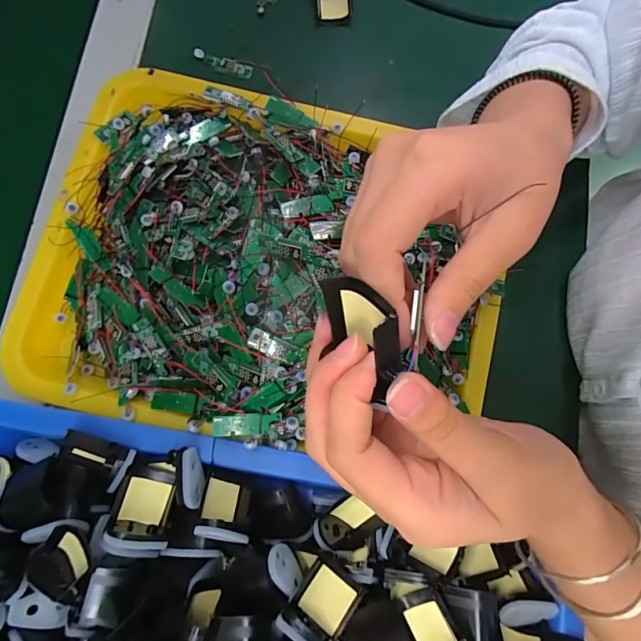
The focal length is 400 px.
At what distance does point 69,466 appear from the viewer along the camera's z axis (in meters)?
0.26

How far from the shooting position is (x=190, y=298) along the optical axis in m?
0.27

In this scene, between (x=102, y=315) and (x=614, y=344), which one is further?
(x=102, y=315)

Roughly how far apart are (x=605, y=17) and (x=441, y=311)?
9.26 inches

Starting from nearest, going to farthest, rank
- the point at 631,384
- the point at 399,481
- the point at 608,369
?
the point at 399,481, the point at 631,384, the point at 608,369

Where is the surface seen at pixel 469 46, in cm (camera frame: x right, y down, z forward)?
(12.3, -22.5, 33.1)

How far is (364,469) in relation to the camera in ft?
0.42

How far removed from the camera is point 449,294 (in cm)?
14.8

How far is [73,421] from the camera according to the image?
0.26 metres

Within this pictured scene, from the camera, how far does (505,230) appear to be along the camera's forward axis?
5.84 inches

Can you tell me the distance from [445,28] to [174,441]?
0.37 m

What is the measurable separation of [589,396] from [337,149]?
0.25 meters

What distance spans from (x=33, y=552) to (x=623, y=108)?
453mm

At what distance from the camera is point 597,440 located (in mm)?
272

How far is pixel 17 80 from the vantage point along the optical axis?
73.3 cm

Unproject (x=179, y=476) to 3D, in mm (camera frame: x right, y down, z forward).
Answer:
(-84, 93, 241)

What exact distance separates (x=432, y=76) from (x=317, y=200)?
195 millimetres

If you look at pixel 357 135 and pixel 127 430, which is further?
pixel 357 135

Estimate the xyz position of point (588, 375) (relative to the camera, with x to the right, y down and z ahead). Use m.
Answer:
(0.179, 0.036, 0.269)

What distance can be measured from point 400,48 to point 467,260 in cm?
29.1

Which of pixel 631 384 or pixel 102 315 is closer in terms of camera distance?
pixel 631 384

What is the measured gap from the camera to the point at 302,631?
0.21 meters

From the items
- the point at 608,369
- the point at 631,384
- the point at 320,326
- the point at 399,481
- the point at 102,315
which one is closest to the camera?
the point at 399,481
